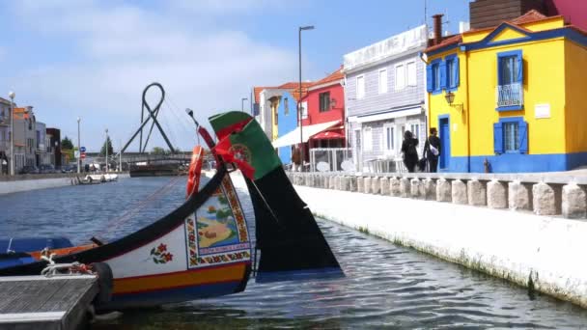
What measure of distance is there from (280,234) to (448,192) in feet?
22.2

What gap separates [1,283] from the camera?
27.1 feet

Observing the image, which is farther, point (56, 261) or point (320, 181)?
point (320, 181)

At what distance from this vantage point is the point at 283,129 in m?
66.1

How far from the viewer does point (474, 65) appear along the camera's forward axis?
98.7ft

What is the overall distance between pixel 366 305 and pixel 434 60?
23.4 m

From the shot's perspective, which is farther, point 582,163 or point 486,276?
point 582,163

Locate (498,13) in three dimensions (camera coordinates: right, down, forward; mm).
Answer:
(9261, -6864, 32688)

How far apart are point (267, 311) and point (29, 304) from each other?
4113mm

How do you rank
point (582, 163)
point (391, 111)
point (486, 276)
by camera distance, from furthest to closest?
point (391, 111), point (582, 163), point (486, 276)

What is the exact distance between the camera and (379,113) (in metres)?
38.1

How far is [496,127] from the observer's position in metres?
29.4

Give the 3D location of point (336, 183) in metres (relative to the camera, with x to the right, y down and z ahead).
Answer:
(1.66, 0.73, 28.03)

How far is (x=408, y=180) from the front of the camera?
19531 mm

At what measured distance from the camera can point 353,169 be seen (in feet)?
107

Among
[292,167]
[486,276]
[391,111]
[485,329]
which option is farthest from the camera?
[292,167]

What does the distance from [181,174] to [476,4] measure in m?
24.4

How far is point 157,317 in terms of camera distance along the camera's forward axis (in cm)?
1005

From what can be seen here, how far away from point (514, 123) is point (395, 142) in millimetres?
8545

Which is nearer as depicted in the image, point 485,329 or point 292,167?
point 485,329

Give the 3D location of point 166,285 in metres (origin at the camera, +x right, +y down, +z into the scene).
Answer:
(-1.74, 1.65, 9.92)

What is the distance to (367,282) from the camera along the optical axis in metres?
12.7

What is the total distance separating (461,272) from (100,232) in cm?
1406
